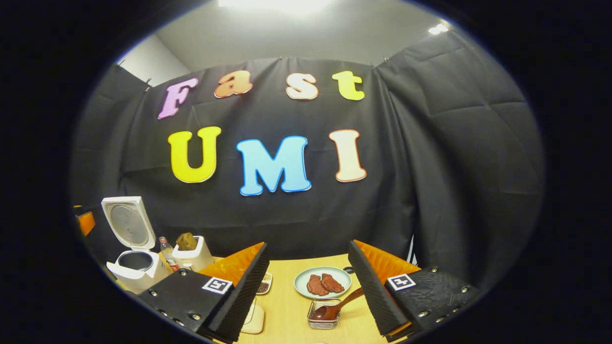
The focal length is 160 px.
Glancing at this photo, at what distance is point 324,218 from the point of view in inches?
30.07

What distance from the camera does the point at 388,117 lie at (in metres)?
0.855

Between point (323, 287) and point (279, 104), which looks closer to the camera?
point (323, 287)

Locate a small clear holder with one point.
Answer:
[324,313]

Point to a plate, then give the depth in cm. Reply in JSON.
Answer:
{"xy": [322, 282], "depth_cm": 41.4}

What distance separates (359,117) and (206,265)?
1.124 meters

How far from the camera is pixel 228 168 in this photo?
715mm

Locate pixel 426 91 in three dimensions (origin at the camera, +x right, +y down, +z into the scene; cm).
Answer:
(68.9, -54.0, 60.6)

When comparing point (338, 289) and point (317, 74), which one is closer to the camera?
point (338, 289)

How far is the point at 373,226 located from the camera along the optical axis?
773mm

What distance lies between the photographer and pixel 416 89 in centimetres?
66.2

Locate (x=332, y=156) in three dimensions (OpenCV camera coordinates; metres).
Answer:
(0.134, -0.091, 0.807)

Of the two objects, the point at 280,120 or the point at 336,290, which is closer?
the point at 336,290

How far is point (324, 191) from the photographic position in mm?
781

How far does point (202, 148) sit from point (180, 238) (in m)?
0.498

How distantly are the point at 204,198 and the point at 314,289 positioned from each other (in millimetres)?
676

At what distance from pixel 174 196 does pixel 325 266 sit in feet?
2.794

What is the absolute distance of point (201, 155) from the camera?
0.684 meters

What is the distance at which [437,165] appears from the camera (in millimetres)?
611
